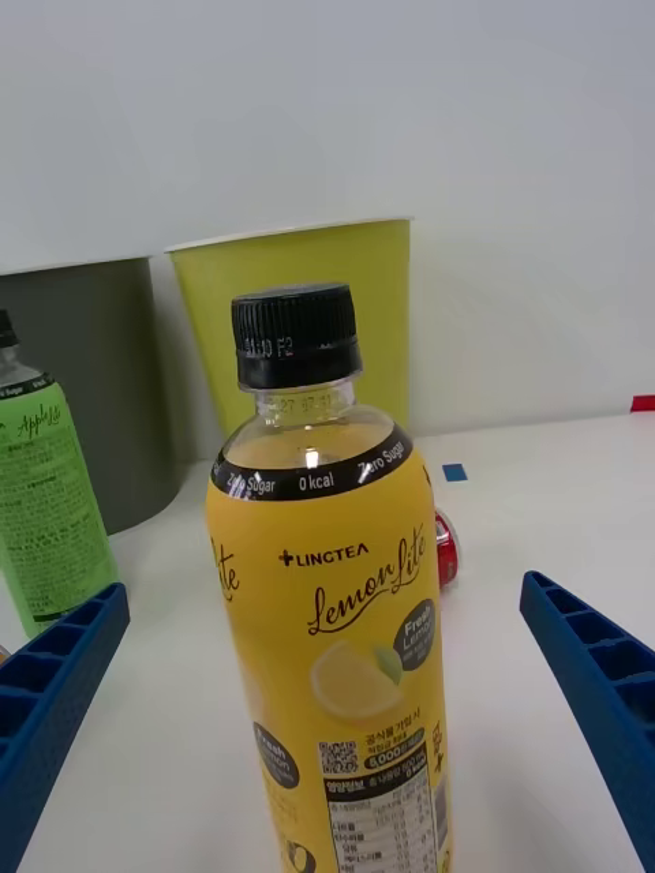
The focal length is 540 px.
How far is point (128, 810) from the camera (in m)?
0.231
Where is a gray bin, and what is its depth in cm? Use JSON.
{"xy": [101, 337], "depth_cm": 42.1}
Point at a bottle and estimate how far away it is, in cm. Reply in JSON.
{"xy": [324, 540], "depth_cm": 12.1}
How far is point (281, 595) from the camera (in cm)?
12.7
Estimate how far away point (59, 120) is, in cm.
48.3
